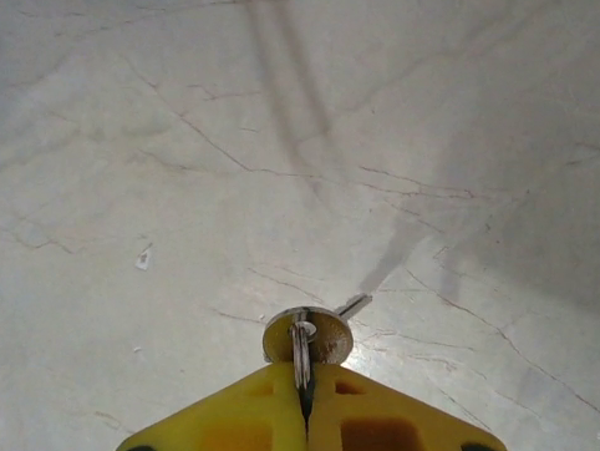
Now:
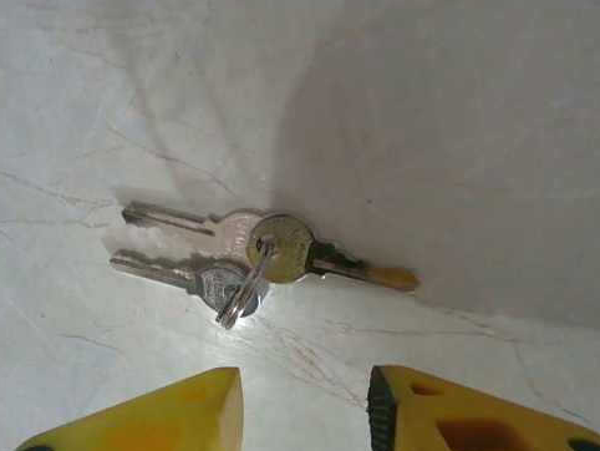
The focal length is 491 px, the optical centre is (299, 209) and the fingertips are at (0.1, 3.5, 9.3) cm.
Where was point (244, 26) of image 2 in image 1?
[558, 214]
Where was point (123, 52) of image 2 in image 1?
[439, 216]
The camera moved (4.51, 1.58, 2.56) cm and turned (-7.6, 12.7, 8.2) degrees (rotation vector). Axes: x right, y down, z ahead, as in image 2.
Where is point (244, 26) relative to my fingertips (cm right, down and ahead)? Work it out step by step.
Match in image 1: (558, 214)
Lens distortion: small
With the camera's turn undone = (558, 214) rotated by (7.6, -12.7, -8.2) degrees = (428, 124)
Shift in x = 428 - 244 = 184 px
Pixels from centre = 428 - 299 = 129 px
Depth = (focal length * move right - pixels from centre * move ahead) / shift = (491 * 4.51 - 129 * 2.56) / 184 = (2214.41 - 330.24) / 184 = 1884.17 / 184 = 10.2 cm
Right of the camera = (x - centre x) * depth / focal length = (244 - 299) * 10.2 / 491 = -1.1 cm
Down from the camera = (y - centre y) * depth / focal length = (26 - 209) * 10.2 / 491 = -3.8 cm
From the fingertips = (right, down, depth) - fingertips = (-1.1, -3.8, 10.2) - (0.1, 3.5, 9.3) = (-1.2, -7.3, 0.9) cm
Would closing now pinch that exact spot? no
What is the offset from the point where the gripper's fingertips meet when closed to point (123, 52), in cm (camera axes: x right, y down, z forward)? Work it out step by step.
Match in image 1: (439, 216)
Lens distortion: small
With the camera's turn undone = (439, 216) rotated by (7.6, -12.7, -8.2) degrees = (322, 140)
Shift in x = 322 - 123 = 199 px
Pixels from centre = 322 - 299 = 23 px
Depth = (focal length * move right - pixels from centre * move ahead) / shift = (491 * 4.51 - 23 * 2.56) / 199 = (2214.41 - 58.88) / 199 = 2155.53 / 199 = 10.8 cm
Right of the camera = (x - centre x) * depth / focal length = (123 - 299) * 10.8 / 491 = -3.9 cm
Down from the camera = (y - centre y) * depth / focal length = (52 - 209) * 10.8 / 491 = -3.5 cm
From the fingertips = (right, down, depth) - fingertips = (-3.9, -3.5, 10.8) - (0.1, 3.5, 9.3) = (-4.0, -7.0, 1.5) cm
Would closing now pinch that exact spot? no
